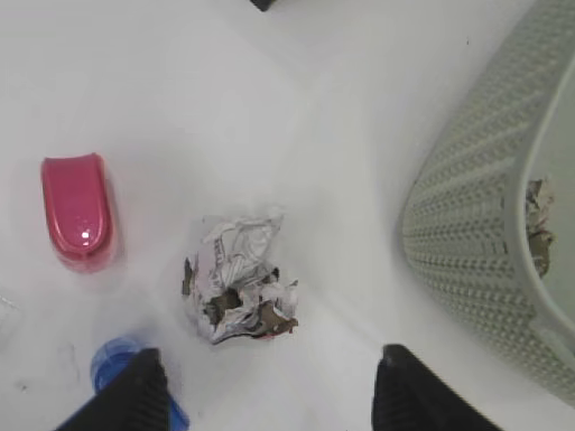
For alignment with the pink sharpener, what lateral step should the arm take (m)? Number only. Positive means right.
-0.057
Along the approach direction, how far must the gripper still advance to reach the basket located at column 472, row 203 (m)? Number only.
0.052
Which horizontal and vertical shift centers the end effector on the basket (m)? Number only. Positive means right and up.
(0.061, 0.018)
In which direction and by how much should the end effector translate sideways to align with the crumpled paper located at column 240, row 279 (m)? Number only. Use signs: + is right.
-0.008
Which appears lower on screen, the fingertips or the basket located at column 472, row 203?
the fingertips
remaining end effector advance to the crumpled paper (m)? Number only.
0.068
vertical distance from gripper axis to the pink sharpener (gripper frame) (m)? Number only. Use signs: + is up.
0.014
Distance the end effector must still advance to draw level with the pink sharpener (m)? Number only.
0.061
